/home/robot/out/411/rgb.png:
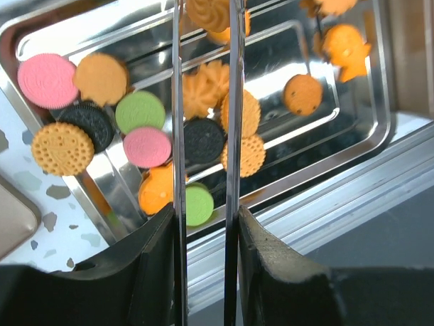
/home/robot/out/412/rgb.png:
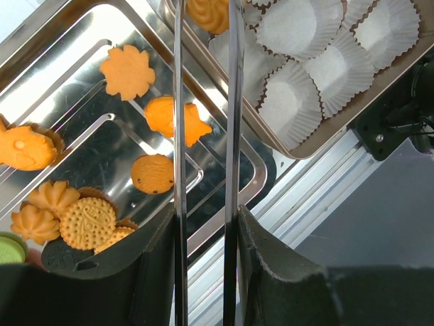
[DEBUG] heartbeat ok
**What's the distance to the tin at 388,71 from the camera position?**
Approx. 26.2 centimeters.

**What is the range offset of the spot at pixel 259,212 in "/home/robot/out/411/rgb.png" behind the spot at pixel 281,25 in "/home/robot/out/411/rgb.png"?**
Approx. 6.9 centimeters.

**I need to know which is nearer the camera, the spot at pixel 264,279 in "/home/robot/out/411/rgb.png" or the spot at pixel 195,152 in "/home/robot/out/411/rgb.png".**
The spot at pixel 264,279 in "/home/robot/out/411/rgb.png".

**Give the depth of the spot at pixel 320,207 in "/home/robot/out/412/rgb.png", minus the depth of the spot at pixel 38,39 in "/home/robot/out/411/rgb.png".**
11.7 centimeters.

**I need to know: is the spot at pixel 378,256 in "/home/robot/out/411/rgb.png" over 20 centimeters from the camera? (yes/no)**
Yes.

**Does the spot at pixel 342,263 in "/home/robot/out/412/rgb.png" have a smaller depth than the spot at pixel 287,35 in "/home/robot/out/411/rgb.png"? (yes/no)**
No.

